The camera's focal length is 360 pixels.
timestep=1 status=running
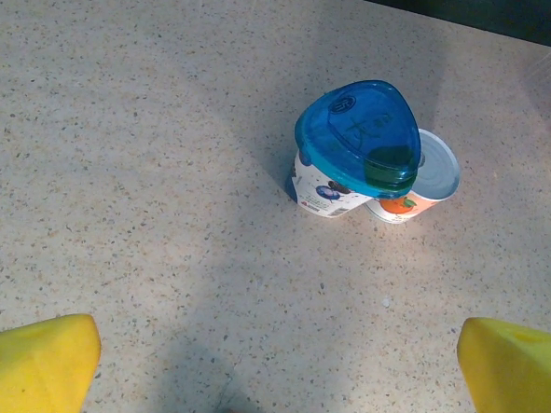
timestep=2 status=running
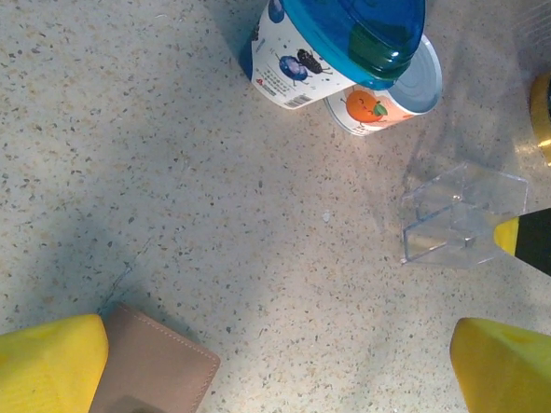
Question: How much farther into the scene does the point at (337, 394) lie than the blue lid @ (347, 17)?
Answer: around 9 centimeters

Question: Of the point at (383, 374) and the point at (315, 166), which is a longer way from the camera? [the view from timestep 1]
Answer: the point at (383, 374)

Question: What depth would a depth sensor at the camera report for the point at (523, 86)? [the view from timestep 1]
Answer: around 54 centimeters

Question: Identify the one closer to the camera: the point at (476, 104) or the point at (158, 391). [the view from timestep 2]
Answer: the point at (158, 391)

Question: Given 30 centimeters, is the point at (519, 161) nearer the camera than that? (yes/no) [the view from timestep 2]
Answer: no

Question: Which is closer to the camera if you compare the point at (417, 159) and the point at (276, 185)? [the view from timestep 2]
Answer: the point at (276, 185)

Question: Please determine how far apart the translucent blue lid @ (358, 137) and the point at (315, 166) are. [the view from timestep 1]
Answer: around 4 centimeters

